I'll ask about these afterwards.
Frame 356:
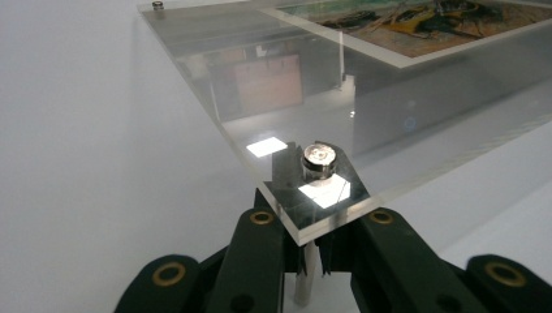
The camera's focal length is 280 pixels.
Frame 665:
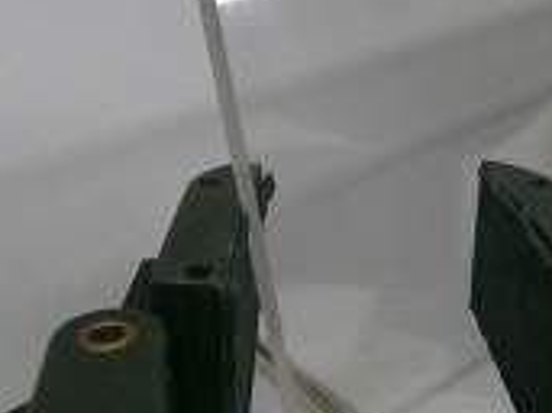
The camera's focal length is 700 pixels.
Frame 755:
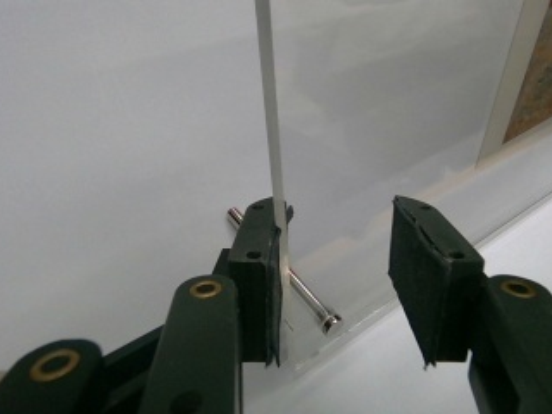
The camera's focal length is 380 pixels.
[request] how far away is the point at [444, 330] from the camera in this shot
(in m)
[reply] 0.076 m
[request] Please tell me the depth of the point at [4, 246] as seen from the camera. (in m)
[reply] 0.146 m
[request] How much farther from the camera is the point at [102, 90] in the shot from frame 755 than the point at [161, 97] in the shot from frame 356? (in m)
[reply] 0.031 m
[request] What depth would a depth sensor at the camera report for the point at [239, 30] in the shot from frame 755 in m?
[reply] 0.247 m
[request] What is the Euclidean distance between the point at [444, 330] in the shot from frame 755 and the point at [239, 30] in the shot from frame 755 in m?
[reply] 0.230 m
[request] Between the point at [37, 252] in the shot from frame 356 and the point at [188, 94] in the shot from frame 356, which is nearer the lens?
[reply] the point at [37, 252] in the shot from frame 356
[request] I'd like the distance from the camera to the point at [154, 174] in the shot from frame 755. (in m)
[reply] 0.172 m
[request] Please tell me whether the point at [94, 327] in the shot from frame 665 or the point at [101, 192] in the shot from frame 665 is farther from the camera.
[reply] the point at [101, 192] in the shot from frame 665
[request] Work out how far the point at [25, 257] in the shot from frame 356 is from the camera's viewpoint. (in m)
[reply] 0.107 m
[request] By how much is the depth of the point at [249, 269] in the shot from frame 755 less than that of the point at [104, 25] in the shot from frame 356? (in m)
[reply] 0.134 m
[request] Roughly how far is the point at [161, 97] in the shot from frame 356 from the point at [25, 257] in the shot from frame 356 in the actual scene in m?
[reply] 0.100 m
